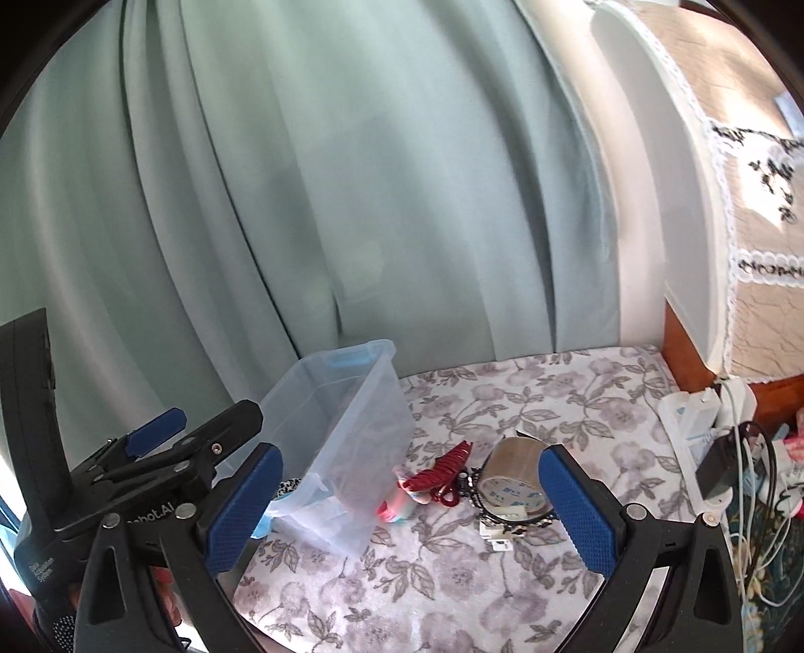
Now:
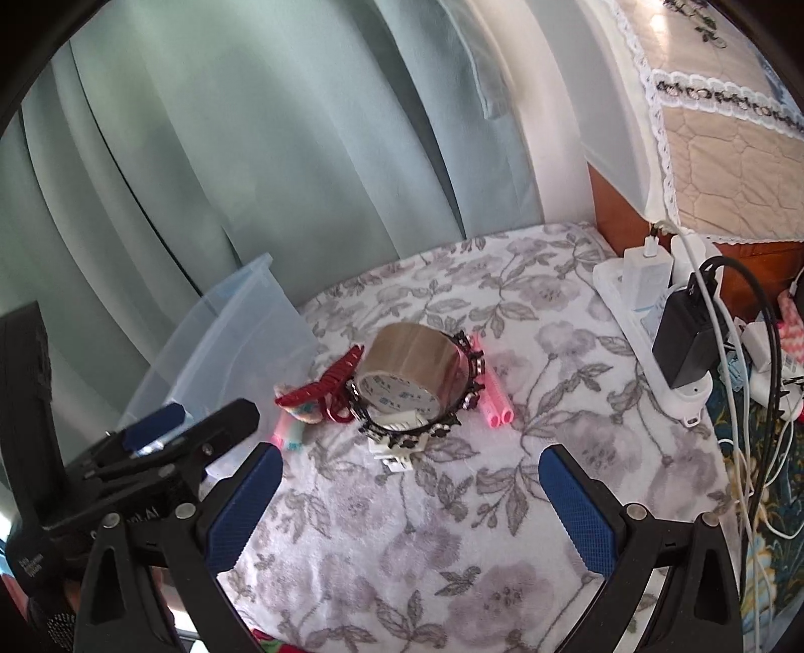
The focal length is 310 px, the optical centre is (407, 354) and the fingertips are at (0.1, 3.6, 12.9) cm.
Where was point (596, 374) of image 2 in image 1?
[652, 486]
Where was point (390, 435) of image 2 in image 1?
[505, 524]
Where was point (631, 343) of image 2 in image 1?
[680, 463]
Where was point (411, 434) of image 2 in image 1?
[523, 525]
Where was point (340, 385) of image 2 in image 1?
[454, 476]
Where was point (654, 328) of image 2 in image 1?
[699, 456]
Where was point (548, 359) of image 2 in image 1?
[620, 472]
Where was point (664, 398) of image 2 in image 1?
[697, 506]
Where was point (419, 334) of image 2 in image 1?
[533, 447]
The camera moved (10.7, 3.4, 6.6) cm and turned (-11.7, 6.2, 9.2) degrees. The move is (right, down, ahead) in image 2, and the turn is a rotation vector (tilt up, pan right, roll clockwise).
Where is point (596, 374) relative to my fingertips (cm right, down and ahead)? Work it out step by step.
In image 1: (652, 486)
Lens distortion: too large to triangulate
Depth ≈ 23.8 cm
Right of the camera ≈ 16.7 cm
Down from the camera ≈ 1.8 cm
Offset = (right, down, depth) − fingertips = (16.7, 1.8, 23.8) − (0.1, 3.6, 12.9) = (16.6, -1.8, 10.9) cm
Between the fingers? no
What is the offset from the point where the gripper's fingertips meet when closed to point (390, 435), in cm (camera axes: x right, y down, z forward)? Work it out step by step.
In image 1: (505, 524)
Lens distortion: too large to triangulate
Depth ≈ 25.4 cm
Right of the camera ≈ -1.4 cm
Down from the camera ≈ 6.8 cm
Offset = (right, down, depth) − fingertips = (-1.4, 6.8, 25.4) − (0.1, 3.6, 12.9) = (-1.5, 3.2, 12.5) cm
Between the fingers? no
